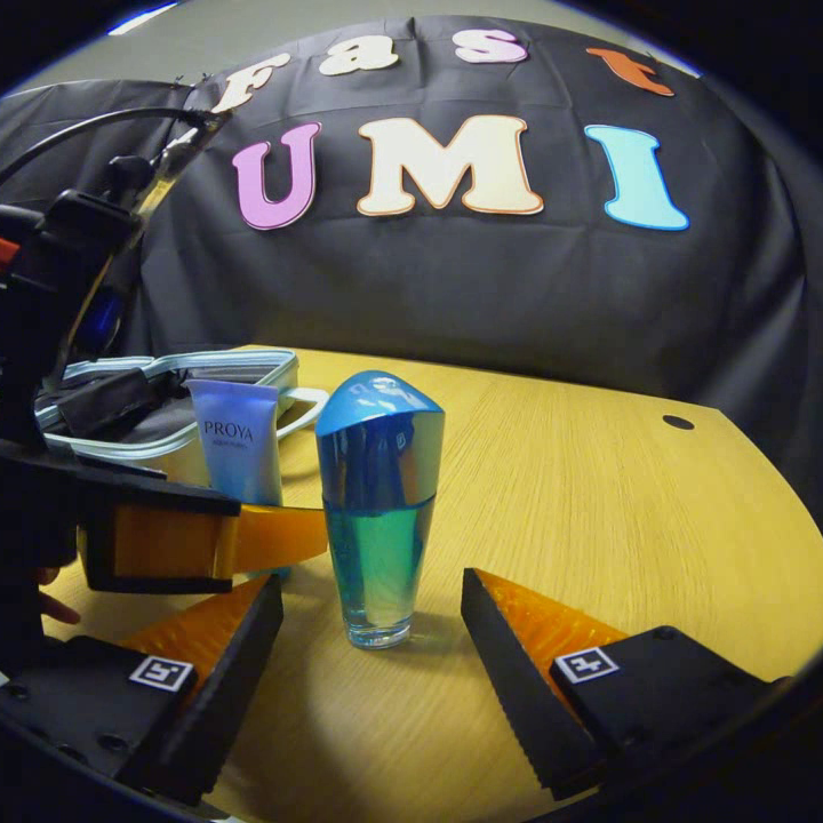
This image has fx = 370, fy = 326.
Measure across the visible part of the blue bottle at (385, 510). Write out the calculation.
Actual size ~ 3.5 cm
Edges: (324, 504), (431, 516)
Size in pixels = sqrt((431 - 324)**2 + (516 - 504)**2) = 108 px
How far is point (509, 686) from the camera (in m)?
0.076
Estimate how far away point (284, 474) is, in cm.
32.1
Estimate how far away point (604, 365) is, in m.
0.574
